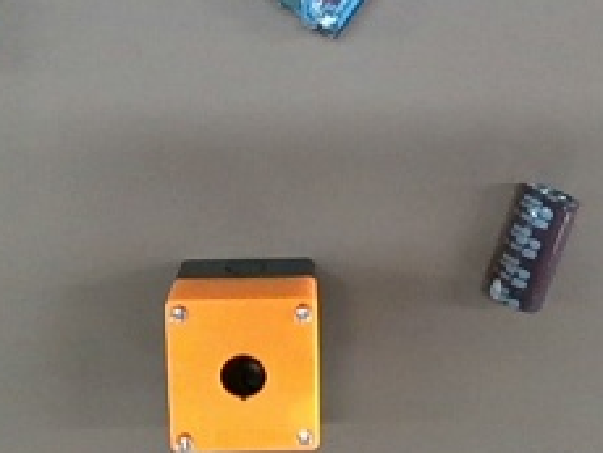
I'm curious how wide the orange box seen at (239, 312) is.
71 mm
